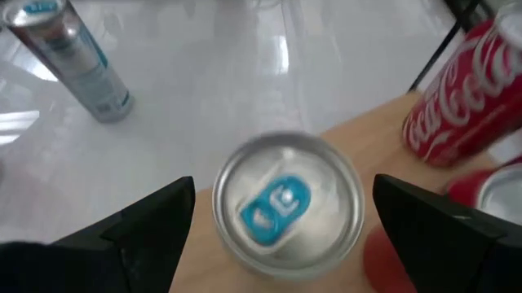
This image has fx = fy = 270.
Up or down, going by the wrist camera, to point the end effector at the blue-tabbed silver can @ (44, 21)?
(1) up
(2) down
(1) up
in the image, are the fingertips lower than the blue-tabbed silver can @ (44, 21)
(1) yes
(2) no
(1) yes
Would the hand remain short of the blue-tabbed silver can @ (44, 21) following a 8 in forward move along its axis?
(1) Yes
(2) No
(2) No
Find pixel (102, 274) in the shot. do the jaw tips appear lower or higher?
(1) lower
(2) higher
(2) higher
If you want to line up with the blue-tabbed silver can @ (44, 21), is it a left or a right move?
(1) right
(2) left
(2) left
